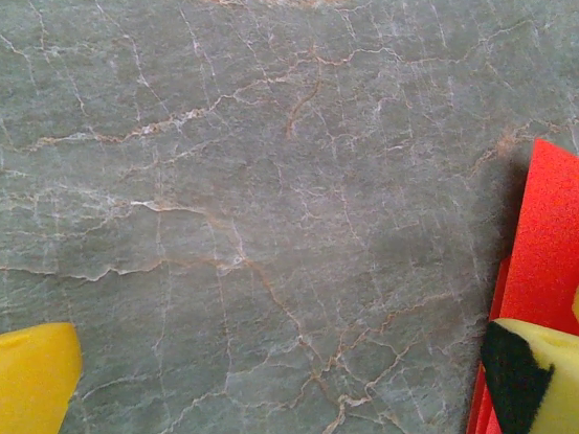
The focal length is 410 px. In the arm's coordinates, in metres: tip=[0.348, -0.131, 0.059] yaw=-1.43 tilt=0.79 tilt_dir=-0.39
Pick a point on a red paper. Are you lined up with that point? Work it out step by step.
Red paper: pixel (564, 228)
Going straight down, the gripper lands at: (213, 322)
Error right in the picture ≈ 0.168 m
Error up in the picture ≈ 0.036 m
Picture right, in the arm's axes = (cos(yaw), sin(yaw)) = (cos(-1.43), sin(-1.43)) = (0.140, -0.990)
Picture up, in the arm's axes = (-sin(yaw), cos(yaw)) = (0.990, 0.140)
Move = error right * picture right + error up * picture up = 0.168 * (0.140, -0.990) + 0.036 * (0.990, 0.140) = (0.059, -0.161) m
Target = tip + move = (0.348, -0.131) + (0.059, -0.161) = (0.407, -0.292) m
Distance to move = sqrt(0.059^2 + (-0.161)^2) = 0.171 m
Lined up (within 0.02 m)? 0.171 >= 0.02, so no
